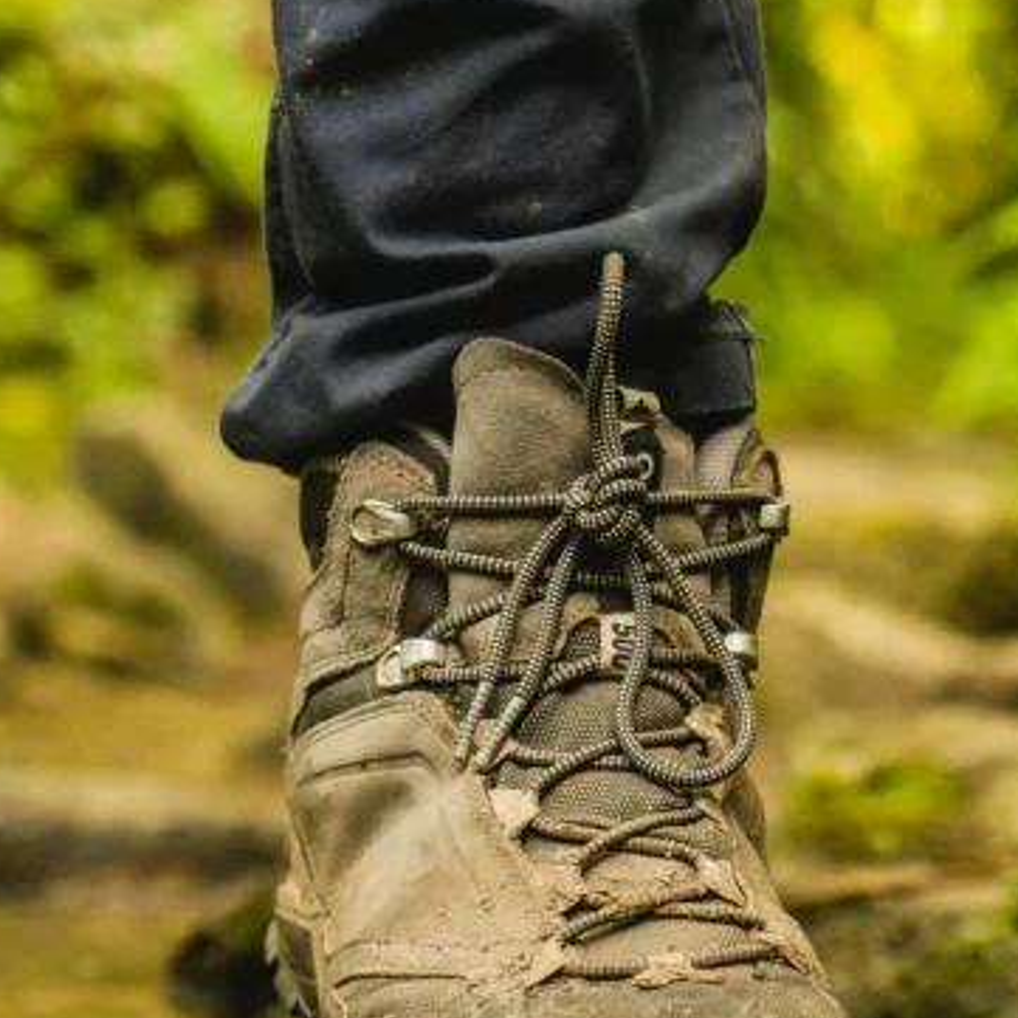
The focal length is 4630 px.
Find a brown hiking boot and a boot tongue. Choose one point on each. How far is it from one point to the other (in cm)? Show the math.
Brown hiking boot: pixel (551, 830), depth ~ 94.8 cm
Boot tongue: pixel (542, 463), depth ~ 96.2 cm
Difference across the image ~ 7.6 cm
Depth difference = 96.2 - 94.8 = 1.4 cm
Straight-line distance = sqrt(difference across the image**2 + depth difference**2) = sqrt(7.6**2 + 1.4**2) = 7.7 cm
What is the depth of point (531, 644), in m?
0.963
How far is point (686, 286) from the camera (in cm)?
98.3
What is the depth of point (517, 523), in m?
0.965
